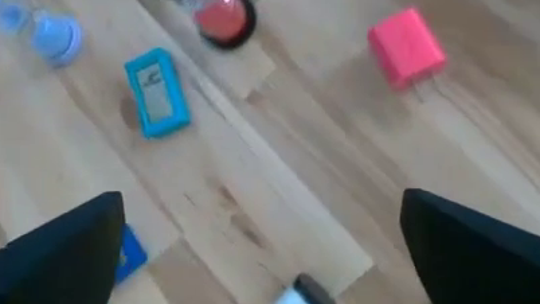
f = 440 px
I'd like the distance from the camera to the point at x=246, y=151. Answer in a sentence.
Along the camera's viewing axis, the point at x=246, y=151 is 31.7cm out.
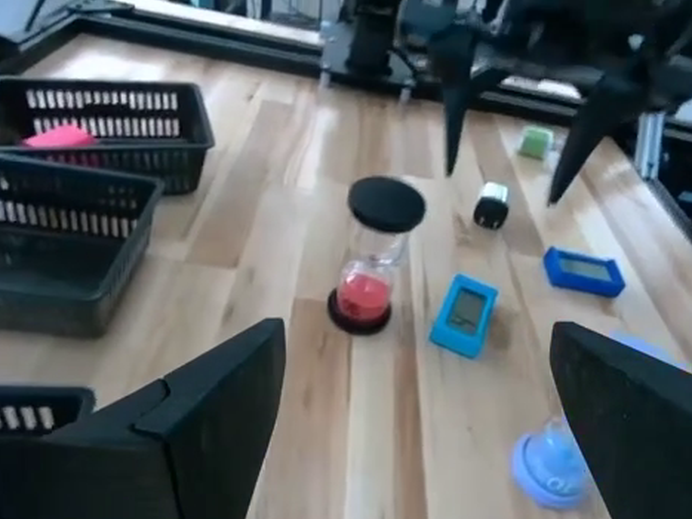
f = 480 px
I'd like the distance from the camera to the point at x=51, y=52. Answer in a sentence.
Along the camera's viewing axis, the point at x=51, y=52 is 57.5cm out.
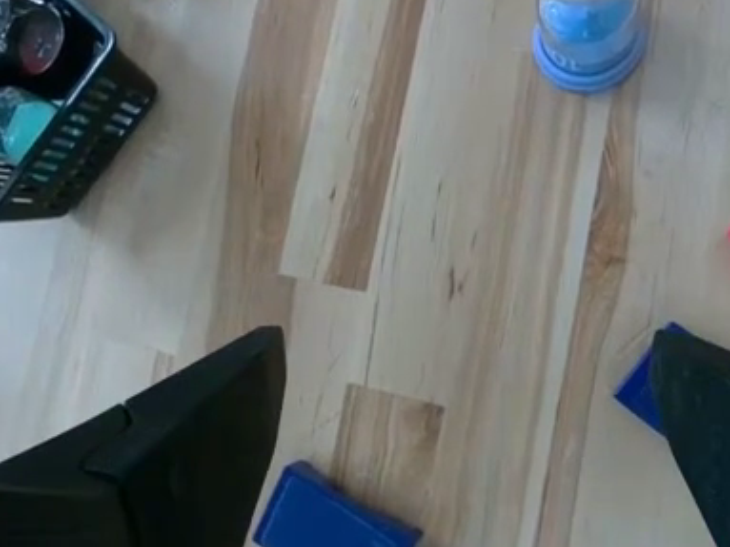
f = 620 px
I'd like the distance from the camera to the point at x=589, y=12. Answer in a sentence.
Along the camera's viewing axis, the point at x=589, y=12 is 20.5cm out.
